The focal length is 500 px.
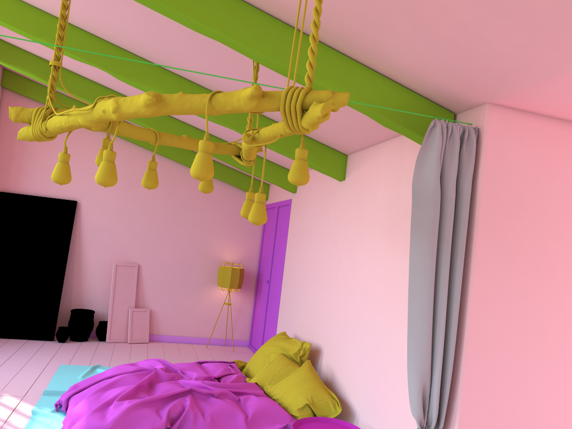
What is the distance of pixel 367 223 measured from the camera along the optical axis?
15.7 ft

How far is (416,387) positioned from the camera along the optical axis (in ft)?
10.5

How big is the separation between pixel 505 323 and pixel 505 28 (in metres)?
1.84

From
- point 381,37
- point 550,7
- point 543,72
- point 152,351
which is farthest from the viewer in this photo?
point 152,351

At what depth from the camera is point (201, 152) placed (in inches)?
82.8

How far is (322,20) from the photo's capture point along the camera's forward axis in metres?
3.03

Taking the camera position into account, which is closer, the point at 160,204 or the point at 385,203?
the point at 385,203

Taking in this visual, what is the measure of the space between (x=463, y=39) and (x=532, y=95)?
666 mm

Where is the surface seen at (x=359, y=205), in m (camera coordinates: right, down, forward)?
(0.74, -0.15, 5.01)

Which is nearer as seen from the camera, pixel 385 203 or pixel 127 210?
pixel 385 203

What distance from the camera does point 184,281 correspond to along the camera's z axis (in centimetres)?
859

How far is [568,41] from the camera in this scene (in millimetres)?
2392

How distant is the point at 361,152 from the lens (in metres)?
5.14

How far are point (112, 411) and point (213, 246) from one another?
4.80 metres

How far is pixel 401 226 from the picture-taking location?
13.6ft

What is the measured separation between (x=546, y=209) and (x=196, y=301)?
6422mm

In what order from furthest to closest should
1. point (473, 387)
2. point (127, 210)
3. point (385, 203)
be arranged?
point (127, 210) → point (385, 203) → point (473, 387)

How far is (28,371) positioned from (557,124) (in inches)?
241

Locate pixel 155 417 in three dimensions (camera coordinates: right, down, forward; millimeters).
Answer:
(-1067, 1615, 4054)

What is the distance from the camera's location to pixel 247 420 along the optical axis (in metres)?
4.34

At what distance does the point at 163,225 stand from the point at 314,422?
523cm

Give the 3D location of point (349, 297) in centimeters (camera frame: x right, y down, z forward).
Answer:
(64, 77, 495)
